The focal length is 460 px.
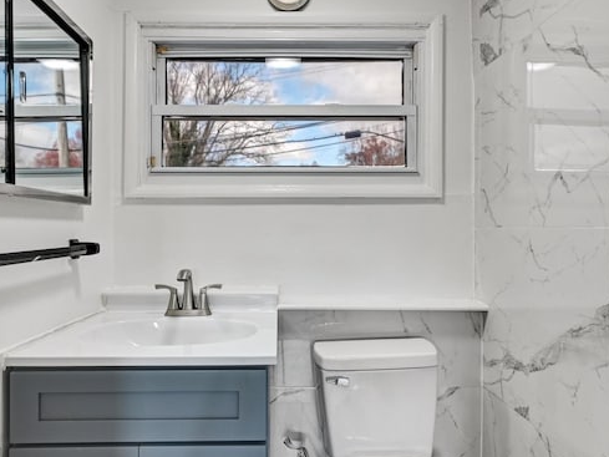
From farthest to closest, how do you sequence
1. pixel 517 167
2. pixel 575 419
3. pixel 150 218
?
1. pixel 150 218
2. pixel 517 167
3. pixel 575 419

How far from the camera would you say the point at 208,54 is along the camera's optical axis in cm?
181

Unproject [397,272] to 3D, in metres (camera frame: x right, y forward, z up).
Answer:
(0.36, 1.79, -0.17)

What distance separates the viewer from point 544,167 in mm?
1342

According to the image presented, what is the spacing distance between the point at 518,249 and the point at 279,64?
3.69 feet

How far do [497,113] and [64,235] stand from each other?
1.49m

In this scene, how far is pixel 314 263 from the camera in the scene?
1781mm

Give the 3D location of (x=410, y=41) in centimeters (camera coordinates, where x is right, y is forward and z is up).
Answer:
(41, 181, 73)

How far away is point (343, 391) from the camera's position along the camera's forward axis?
1514 mm

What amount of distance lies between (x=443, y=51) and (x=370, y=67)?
28 centimetres

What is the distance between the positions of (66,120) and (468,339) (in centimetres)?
159

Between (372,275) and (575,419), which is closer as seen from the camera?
(575,419)

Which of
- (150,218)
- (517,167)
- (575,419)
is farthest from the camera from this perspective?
(150,218)

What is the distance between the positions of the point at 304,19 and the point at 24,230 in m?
1.25

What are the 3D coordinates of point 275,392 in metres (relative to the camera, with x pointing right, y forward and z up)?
(-0.11, 1.69, -0.61)

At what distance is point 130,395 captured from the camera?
3.63 ft

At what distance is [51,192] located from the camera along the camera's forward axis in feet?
4.05

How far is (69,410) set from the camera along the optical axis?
1097mm

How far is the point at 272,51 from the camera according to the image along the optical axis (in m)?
1.81

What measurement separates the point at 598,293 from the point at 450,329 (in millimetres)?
680

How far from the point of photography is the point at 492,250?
5.46ft

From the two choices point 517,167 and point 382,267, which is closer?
point 517,167
